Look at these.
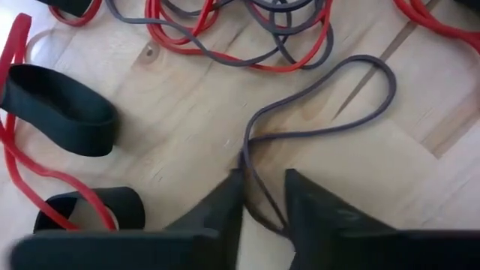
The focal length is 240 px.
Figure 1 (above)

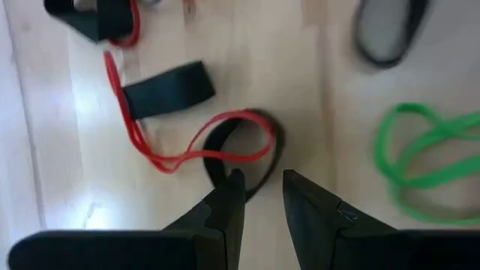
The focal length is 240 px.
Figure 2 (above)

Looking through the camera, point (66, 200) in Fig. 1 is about 112 mm away.
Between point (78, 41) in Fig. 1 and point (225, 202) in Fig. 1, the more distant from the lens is point (78, 41) in Fig. 1.
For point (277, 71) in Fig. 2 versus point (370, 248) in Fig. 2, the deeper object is point (277, 71) in Fig. 2.
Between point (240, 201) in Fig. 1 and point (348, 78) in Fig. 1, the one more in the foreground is point (240, 201) in Fig. 1.
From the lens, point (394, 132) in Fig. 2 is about 110 mm away.
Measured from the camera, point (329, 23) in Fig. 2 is 114 mm away.
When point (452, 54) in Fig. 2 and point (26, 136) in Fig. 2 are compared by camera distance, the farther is point (26, 136) in Fig. 2.
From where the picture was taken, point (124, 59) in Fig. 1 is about 113 mm away.
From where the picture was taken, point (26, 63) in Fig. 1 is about 111 mm away.
